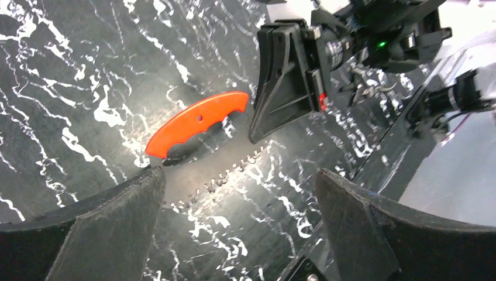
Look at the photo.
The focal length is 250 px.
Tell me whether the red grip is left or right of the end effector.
left
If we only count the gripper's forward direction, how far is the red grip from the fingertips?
around 10.1 cm
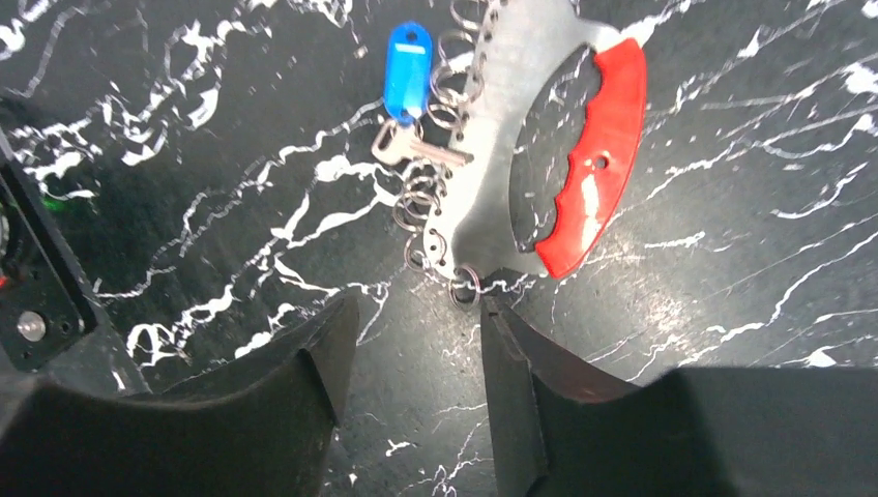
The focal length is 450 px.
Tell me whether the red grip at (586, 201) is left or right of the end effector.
right
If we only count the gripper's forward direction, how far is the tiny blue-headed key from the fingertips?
around 14.1 cm
